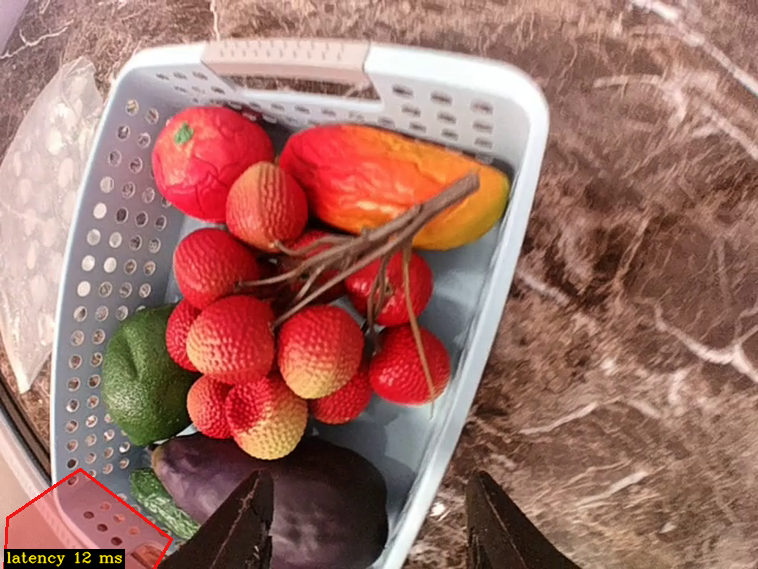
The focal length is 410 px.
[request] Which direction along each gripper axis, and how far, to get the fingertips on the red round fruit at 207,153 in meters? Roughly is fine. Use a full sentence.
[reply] To land the fingertips on the red round fruit at 207,153, translate the gripper 0.08 m left, 0.07 m up and 0.12 m forward.
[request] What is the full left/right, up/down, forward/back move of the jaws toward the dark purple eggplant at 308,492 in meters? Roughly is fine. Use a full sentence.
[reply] In gripper coordinates, the offset from the fingertips to the dark purple eggplant at 308,492 is 0.03 m left, 0.06 m down and 0.04 m forward.
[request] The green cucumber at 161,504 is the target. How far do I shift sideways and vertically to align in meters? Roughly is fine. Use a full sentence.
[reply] In the wrist camera view, aligning the jaws with the green cucumber at 161,504 takes a move of 0.13 m left and 0.12 m down.
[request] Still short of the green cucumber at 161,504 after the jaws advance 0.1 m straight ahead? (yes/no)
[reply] No.
